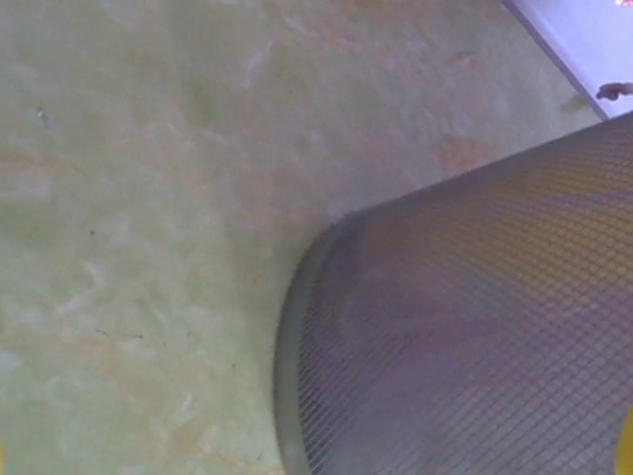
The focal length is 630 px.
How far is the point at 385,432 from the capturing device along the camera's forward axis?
0.856 ft

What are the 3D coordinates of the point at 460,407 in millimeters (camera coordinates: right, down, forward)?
(53, 62, 235)

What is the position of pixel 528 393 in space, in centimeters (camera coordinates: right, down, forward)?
(7.2, 5.3, 21.7)

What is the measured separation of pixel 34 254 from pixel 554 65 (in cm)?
56.6

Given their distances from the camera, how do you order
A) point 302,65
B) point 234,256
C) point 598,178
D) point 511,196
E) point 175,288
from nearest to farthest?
1. point 598,178
2. point 511,196
3. point 175,288
4. point 234,256
5. point 302,65

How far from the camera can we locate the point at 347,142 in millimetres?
378

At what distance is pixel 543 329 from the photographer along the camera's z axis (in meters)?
0.22

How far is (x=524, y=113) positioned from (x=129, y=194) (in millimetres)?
410

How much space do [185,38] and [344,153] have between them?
0.389 feet

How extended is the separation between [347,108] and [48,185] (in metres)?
0.20

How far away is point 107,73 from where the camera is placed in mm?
268

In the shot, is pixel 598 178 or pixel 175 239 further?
pixel 175 239

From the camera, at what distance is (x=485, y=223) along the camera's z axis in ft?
0.84

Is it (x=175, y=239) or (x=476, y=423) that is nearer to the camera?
(x=476, y=423)

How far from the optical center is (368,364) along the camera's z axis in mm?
274

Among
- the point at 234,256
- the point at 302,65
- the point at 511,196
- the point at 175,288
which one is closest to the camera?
the point at 511,196

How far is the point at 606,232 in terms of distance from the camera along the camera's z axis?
0.21 metres

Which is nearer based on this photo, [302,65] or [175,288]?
[175,288]

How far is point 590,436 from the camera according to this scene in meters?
0.20

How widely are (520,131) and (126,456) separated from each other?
0.44 metres

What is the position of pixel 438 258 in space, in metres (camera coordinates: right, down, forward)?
(0.051, 0.008, 0.266)

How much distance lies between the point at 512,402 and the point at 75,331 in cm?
16.3

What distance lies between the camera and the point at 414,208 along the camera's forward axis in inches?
11.89
